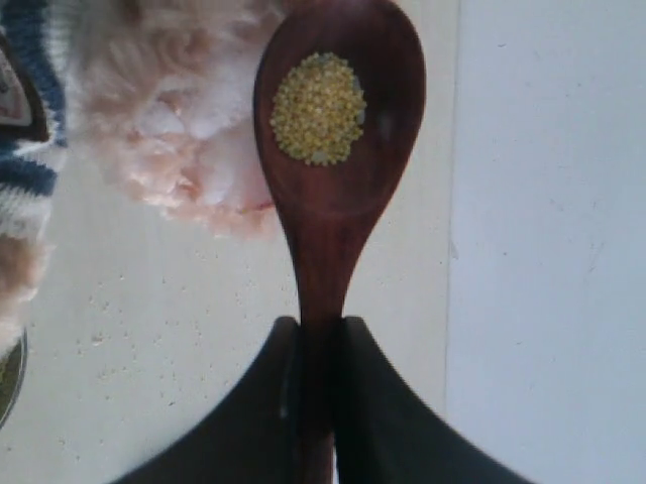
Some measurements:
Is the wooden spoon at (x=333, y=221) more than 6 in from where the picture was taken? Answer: Nope.
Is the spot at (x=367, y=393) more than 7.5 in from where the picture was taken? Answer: Nope.
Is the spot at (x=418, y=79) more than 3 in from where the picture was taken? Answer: Yep.
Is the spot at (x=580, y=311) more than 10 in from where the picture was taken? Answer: Yep.
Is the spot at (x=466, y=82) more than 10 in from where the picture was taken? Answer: Yep.
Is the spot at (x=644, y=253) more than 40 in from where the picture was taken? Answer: Nope.
